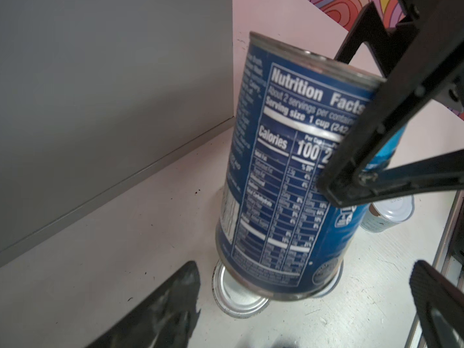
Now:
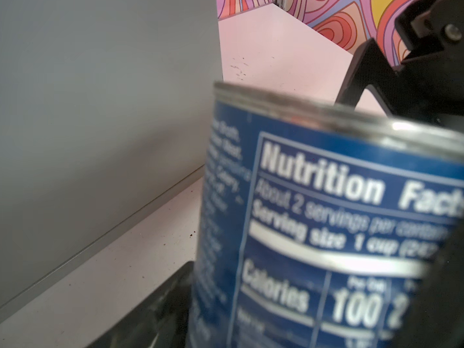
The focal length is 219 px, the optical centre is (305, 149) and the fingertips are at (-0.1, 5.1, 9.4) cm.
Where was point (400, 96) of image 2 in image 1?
[388, 53]
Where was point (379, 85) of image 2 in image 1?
[373, 43]
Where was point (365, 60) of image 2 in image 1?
[363, 21]
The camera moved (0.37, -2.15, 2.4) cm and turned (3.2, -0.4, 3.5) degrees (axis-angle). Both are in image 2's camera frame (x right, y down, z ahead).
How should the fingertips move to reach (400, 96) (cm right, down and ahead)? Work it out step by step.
Same point in image 1: (388, 53)
Lens distortion: small, but non-square pixels can throw off triangulation
Depth by eye ≈ 11.8 cm
Right of the camera ≈ 5.1 cm
Down from the camera ≈ -2.7 cm
From the fingertips = (right, down, depth) - fingertips = (5.1, -2.7, 11.8) - (-0.1, 5.1, 9.4) = (5.2, -7.8, 2.4) cm
Between the fingers? no
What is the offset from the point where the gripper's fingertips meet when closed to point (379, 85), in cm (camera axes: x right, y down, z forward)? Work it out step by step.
Same point in image 1: (373, 43)
Lens distortion: small, but non-square pixels can throw off triangulation
Depth by eye ≈ 11.5 cm
Right of the camera ≈ 3.9 cm
Down from the camera ≈ -3.2 cm
From the fingertips = (right, down, depth) - fingertips = (3.9, -3.2, 11.5) - (-0.1, 5.1, 9.4) = (4.0, -8.3, 2.1) cm
Between the fingers? no
